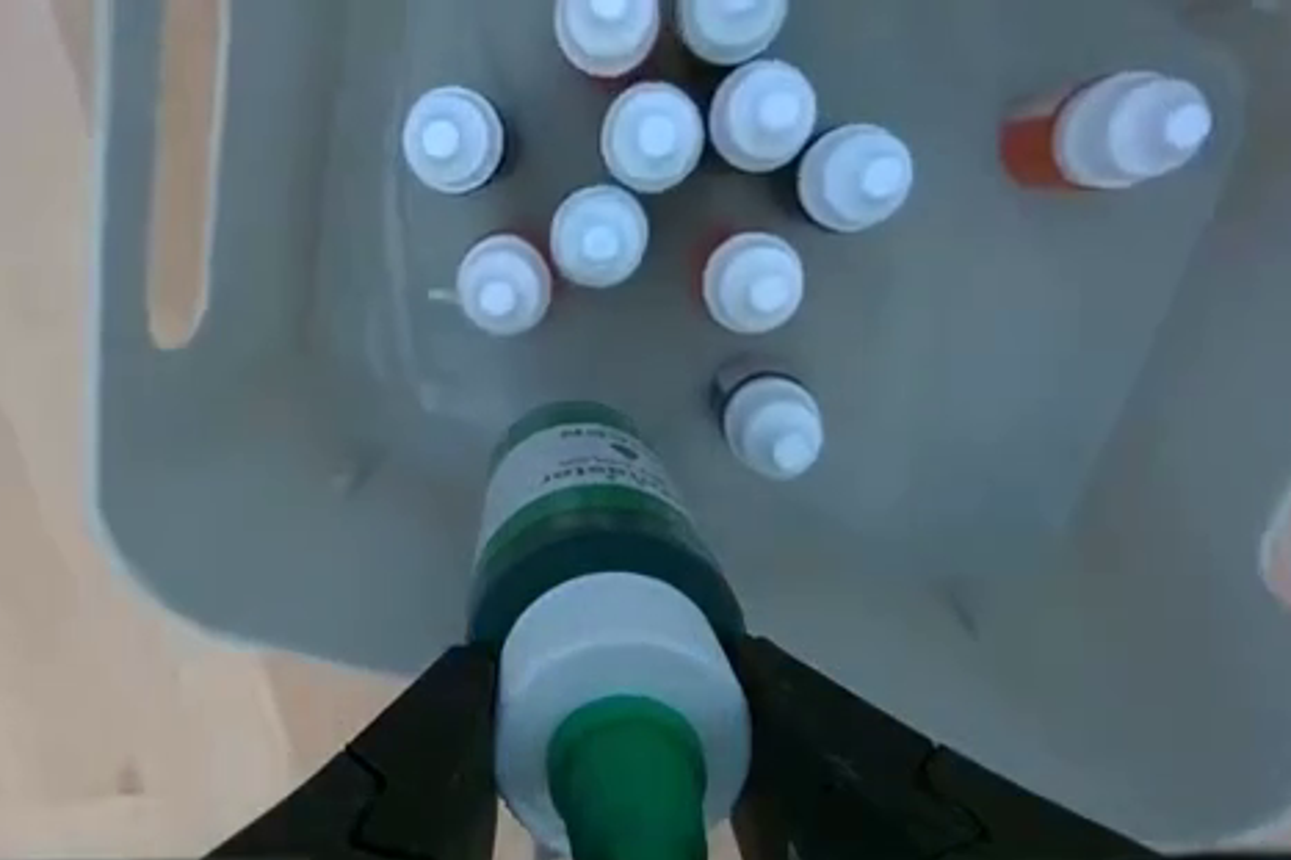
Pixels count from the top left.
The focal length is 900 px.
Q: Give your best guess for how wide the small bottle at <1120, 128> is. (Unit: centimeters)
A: 2
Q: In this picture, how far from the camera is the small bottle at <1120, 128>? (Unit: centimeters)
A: 14
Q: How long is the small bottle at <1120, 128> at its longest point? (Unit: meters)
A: 0.04
